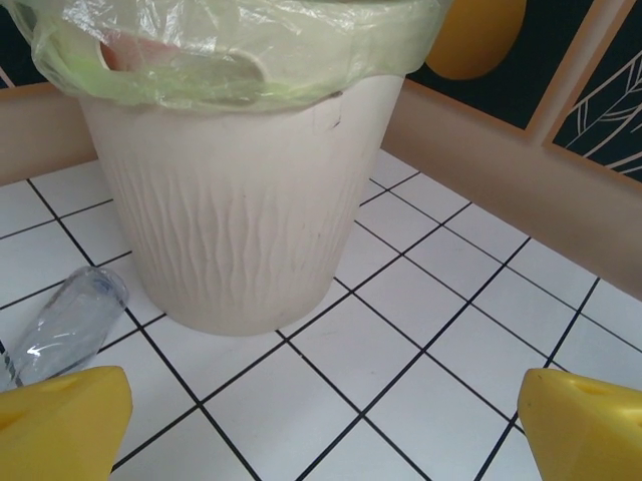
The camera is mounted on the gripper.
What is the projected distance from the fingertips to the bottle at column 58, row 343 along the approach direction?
20.8 centimeters.
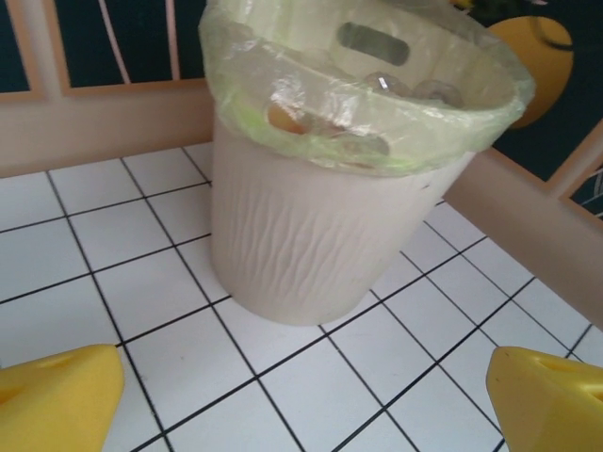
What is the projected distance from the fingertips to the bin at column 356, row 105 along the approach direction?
16.1 centimeters.
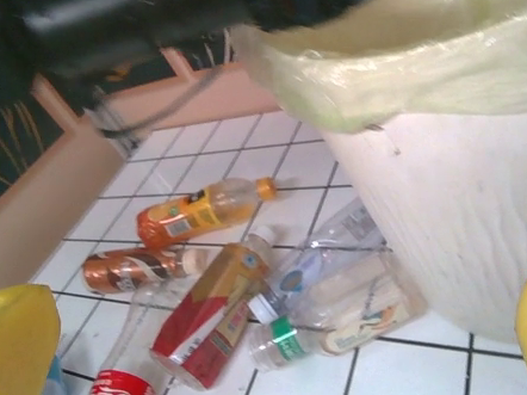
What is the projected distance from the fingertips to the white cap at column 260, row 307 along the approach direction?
28.0 centimeters.
